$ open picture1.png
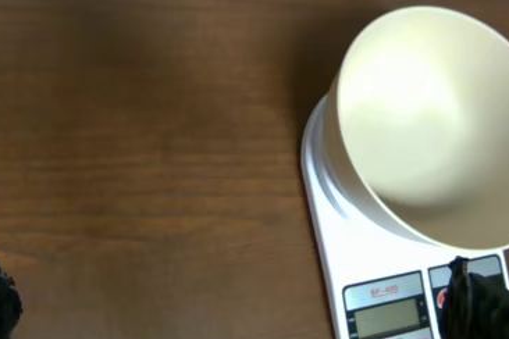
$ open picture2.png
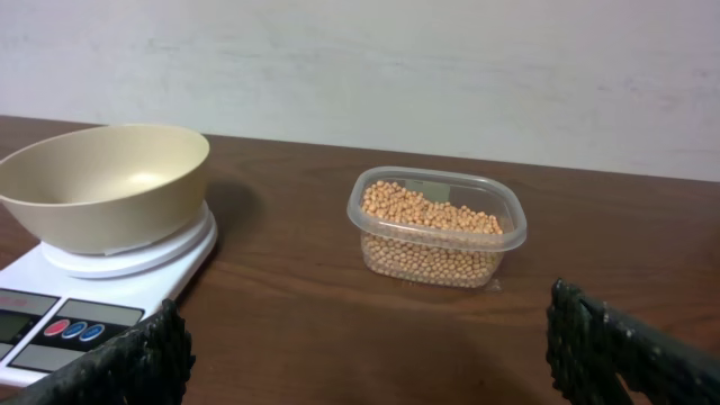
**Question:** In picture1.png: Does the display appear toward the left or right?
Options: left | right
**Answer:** right

